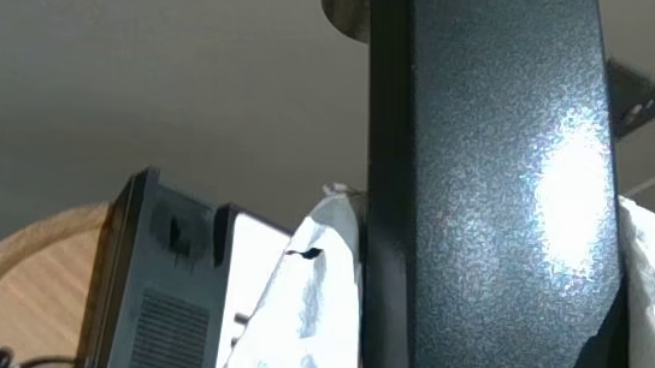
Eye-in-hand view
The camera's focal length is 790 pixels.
distance camera the black phone handset near <484, 177>
(A) 98 mm
(B) 46 mm
A
How much more depth does the point at <135, 205> have than the point at <418, 36>?
(A) 109 mm
(B) 818 mm
(C) 418 mm
(D) 214 mm
C
Say whether the point at <201, 342> sits closer to the lens than the point at <236, 73> does.
(A) Yes
(B) No
A
Guess how far the point at <308, 61> is from the lens.
(A) 600 mm
(B) 1030 mm
(C) 349 mm
A
How far away from the viewer does the point at <16, 3> sit?
(A) 736 mm
(B) 1134 mm
(C) 477 mm
C
Depth reading at the point at <304, 58>?
(A) 1865 mm
(B) 1054 mm
(C) 596 mm
C
Measure the straight-line distance from the point at <418, 36> to the black phone handset near <484, 177>.
21 mm
